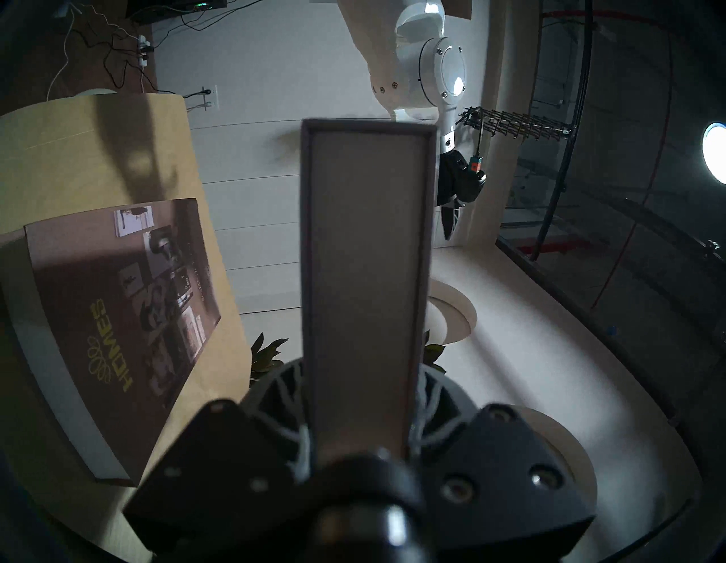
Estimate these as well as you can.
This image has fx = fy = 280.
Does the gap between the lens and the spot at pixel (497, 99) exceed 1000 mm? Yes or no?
Yes.
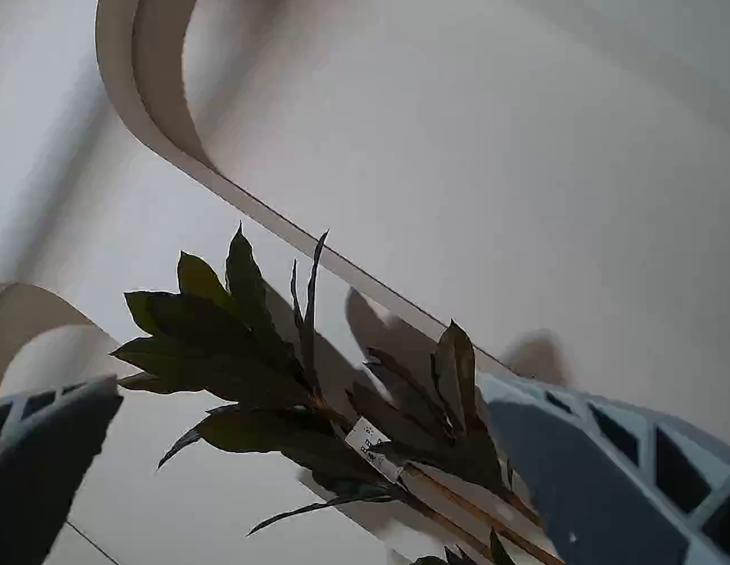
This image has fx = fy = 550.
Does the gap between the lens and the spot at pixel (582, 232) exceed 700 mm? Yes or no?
Yes.
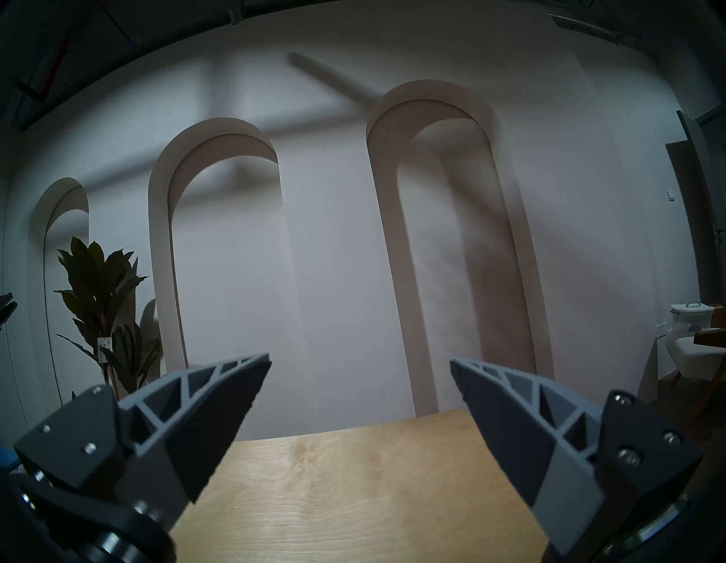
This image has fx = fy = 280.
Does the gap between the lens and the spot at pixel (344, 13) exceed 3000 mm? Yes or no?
No.
